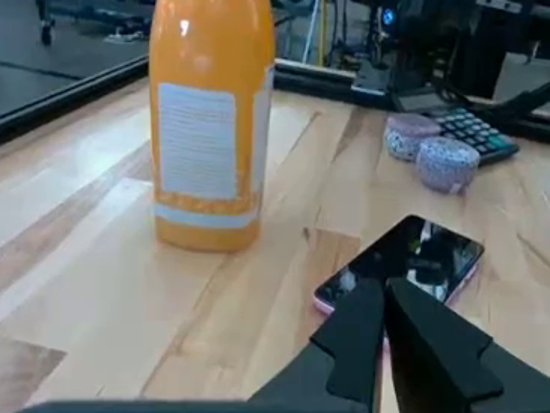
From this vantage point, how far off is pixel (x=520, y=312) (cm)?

Approximately 33.4 cm

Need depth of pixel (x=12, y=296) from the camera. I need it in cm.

Approximately 31.6 cm

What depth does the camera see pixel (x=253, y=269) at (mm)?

Approximately 357 mm

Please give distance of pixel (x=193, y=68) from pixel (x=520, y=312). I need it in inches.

Approximately 11.0 in

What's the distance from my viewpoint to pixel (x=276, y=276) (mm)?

Approximately 352 mm

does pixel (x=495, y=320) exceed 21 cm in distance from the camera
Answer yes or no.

Yes

